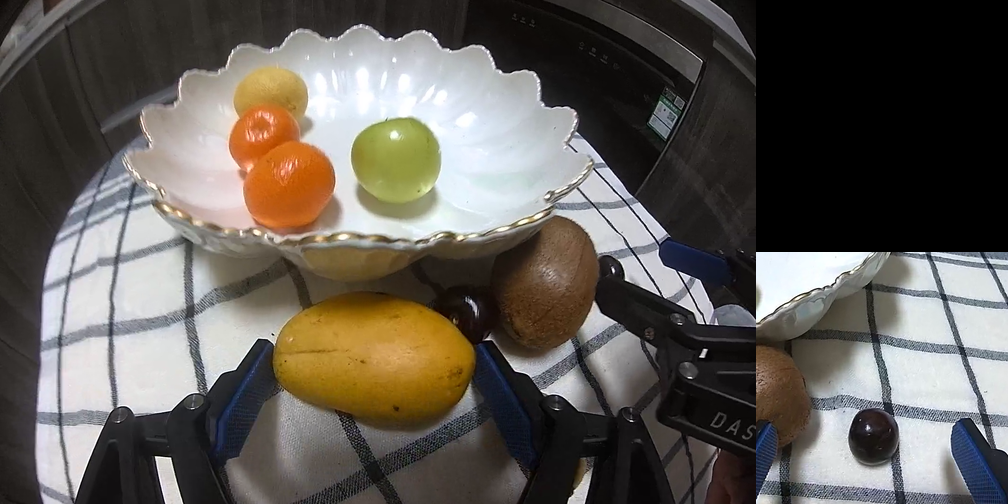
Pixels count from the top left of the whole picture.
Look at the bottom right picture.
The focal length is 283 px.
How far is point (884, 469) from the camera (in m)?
0.142
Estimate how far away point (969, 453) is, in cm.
9.6
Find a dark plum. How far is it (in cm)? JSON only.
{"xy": [872, 436], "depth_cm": 13.2}
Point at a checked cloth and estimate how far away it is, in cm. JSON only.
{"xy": [952, 330], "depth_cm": 20.1}
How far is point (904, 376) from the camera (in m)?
0.177
